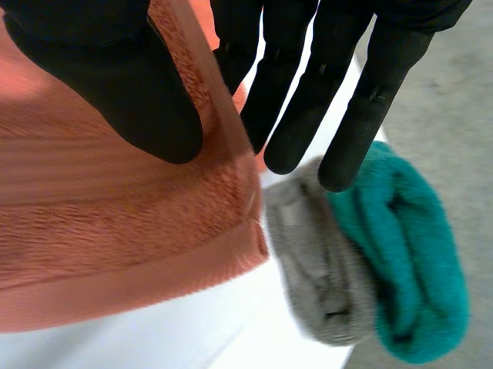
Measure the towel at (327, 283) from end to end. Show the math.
True size: about 15.8 cm
Edges: (283, 182), (354, 343)
Size in the image = sqrt((354 - 283)^2 + (343 - 182)^2) = 176 px
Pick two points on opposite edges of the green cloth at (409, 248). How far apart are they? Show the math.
True size: about 6.1 cm
Edges: (371, 263), (452, 233)
Size in the image = sqrt((452 - 371)^2 + (263 - 233)^2) = 86 px
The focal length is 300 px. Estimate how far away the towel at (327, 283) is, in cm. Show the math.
Distance = focal length * true size / size in the image = 300 * 15.8 / 176 = 26.9 cm
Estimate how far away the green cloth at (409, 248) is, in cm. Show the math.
Distance = focal length * true size / size in the image = 300 * 6.1 / 86 = 21.3 cm
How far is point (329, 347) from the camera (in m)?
0.316
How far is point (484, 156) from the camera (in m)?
0.523
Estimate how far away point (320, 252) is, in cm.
27.6
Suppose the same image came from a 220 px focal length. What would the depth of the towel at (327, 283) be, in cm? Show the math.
Distance = focal length * true size / size in the image = 220 * 15.8 / 176 = 19.8 cm
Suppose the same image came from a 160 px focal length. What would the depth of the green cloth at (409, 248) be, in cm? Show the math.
Distance = focal length * true size / size in the image = 160 * 6.1 / 86 = 11.3 cm
